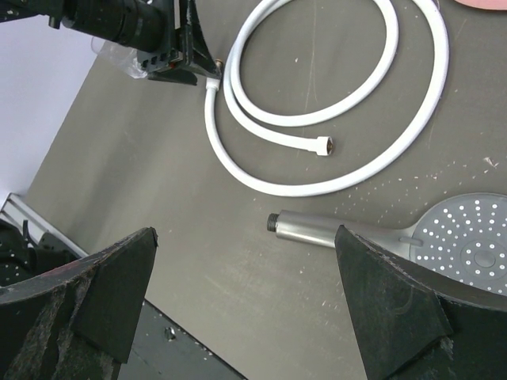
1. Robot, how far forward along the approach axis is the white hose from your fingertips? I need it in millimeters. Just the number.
339
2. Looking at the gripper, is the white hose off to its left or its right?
left
